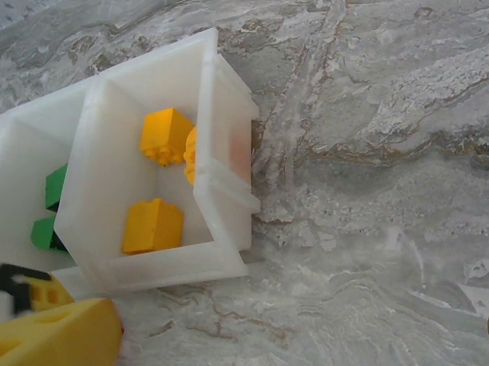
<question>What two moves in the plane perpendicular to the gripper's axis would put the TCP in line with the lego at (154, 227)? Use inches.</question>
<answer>4.4 in to the left; 3.6 in down</answer>
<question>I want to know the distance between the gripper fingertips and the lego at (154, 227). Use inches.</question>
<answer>9.0 in</answer>
